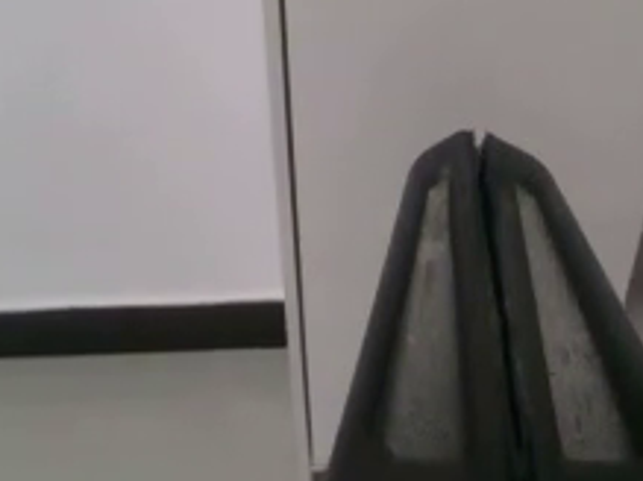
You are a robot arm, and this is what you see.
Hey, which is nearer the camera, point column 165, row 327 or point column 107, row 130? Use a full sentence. The nearer to the camera, of point column 165, row 327 and point column 107, row 130, is point column 107, row 130.
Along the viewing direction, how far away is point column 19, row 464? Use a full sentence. Point column 19, row 464 has a depth from the camera of 107.9 cm.
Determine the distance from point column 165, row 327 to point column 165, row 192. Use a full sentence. Going straight from point column 165, row 327 to point column 165, row 192 covers 19.5 cm.
